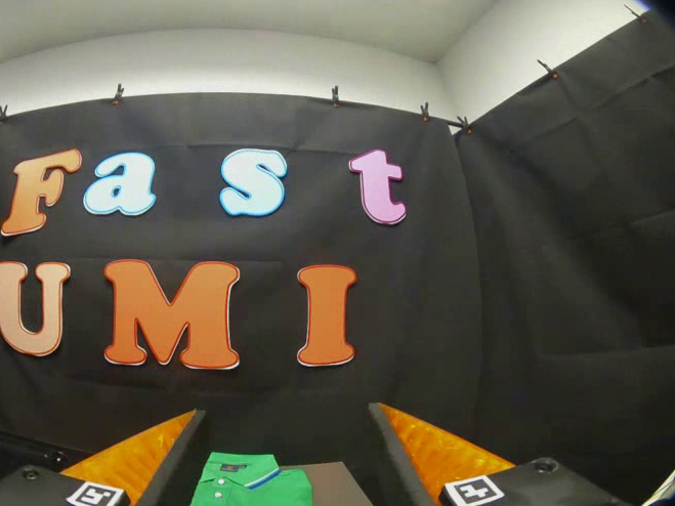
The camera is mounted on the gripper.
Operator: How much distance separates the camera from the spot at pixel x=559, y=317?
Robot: 78.6 cm
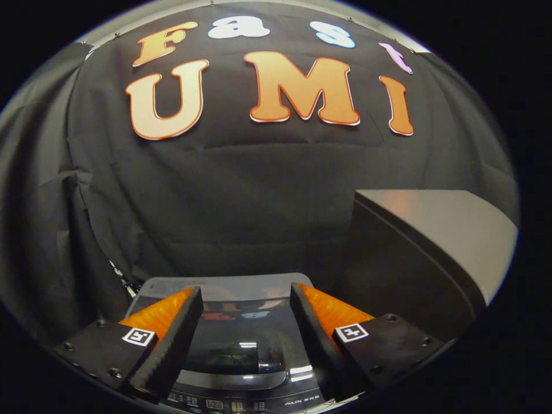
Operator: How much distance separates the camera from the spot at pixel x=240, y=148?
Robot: 55.2 cm
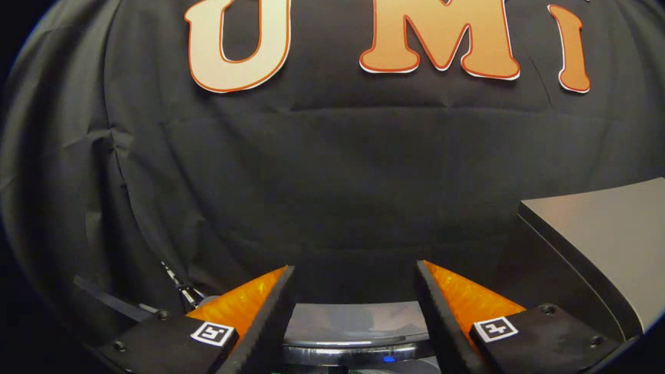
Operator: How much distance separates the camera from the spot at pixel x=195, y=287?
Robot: 74.3 cm
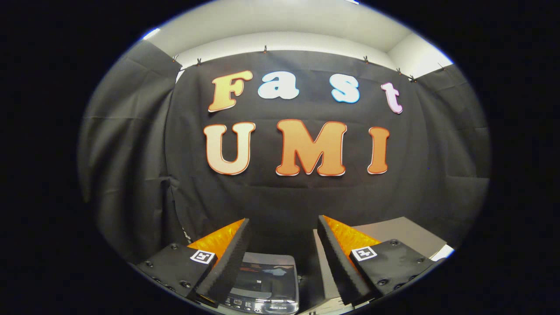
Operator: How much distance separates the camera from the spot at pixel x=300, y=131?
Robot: 73.2 cm
